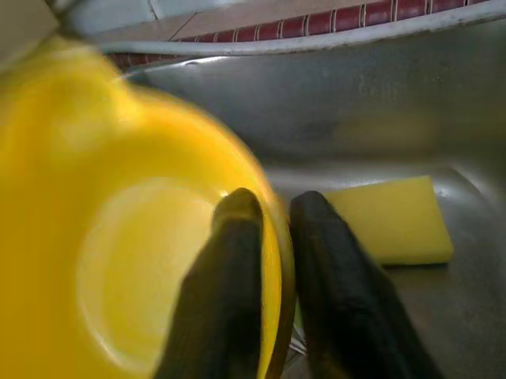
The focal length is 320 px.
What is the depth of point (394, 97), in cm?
21.3
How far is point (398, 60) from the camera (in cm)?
19.2
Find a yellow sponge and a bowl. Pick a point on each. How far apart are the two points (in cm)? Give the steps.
Yellow sponge: pixel (396, 221), depth ≈ 23.9 cm
Bowl: pixel (119, 236), depth ≈ 14.4 cm
Difference in the image plane ≈ 16.9 cm
Depth difference = 23.9 - 14.4 = 9.5 cm
Distance = √(difference in the image plane² + depth difference²) = √(16.9² + 9.5²) = 19.4 cm
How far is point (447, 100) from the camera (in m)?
0.201
